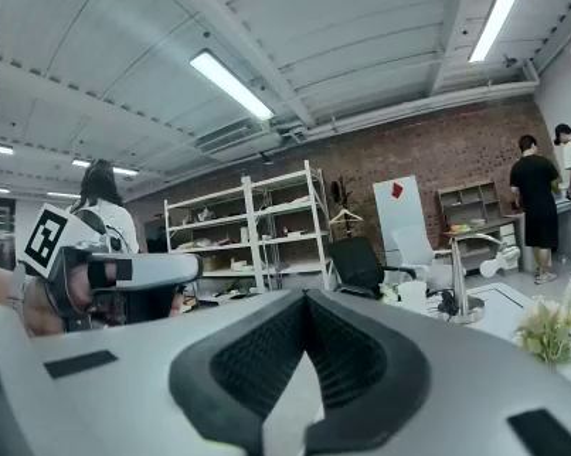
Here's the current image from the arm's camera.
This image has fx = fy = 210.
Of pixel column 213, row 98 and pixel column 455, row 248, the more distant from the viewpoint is pixel column 213, row 98.
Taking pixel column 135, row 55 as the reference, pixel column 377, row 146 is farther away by 1.49m.
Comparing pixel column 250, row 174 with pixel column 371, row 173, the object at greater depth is pixel column 250, row 174.
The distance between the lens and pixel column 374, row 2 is 1.07m.
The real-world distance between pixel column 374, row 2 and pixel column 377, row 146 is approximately 2.05m.
